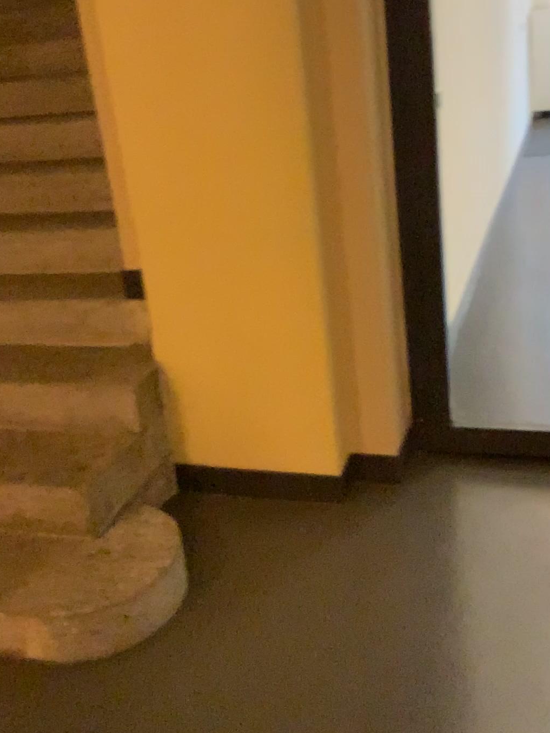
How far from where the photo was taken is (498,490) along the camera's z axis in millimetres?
2601

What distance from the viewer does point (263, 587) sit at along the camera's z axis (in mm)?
2306

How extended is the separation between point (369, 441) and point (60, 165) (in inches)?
68.1

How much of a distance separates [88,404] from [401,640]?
3.65 feet

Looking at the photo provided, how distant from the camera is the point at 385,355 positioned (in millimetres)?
2571

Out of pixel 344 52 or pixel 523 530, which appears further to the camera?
pixel 523 530

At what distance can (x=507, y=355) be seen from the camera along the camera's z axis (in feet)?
11.3

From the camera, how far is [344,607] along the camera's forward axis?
2198 millimetres

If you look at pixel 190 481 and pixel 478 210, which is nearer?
pixel 190 481

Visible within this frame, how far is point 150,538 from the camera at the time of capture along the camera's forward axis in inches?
90.7

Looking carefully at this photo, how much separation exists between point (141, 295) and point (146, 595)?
881mm

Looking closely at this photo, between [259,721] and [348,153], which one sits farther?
[348,153]

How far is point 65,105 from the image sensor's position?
149 inches

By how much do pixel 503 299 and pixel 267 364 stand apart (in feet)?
6.20

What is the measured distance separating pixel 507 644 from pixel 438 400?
951mm

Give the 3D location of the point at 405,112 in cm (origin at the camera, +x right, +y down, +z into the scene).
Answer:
(37, -72, 242)

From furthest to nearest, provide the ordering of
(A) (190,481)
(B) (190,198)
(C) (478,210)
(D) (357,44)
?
1. (C) (478,210)
2. (A) (190,481)
3. (B) (190,198)
4. (D) (357,44)

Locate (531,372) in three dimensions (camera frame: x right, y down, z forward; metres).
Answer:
(0.96, 0.02, 3.28)

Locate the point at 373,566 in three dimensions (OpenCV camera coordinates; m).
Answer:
(0.26, 0.52, 2.33)

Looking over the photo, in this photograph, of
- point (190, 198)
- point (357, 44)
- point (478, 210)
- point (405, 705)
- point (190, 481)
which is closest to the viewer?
point (405, 705)

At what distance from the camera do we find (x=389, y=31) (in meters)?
2.31

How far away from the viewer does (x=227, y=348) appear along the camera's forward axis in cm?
256

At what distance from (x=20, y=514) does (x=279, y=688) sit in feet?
2.92
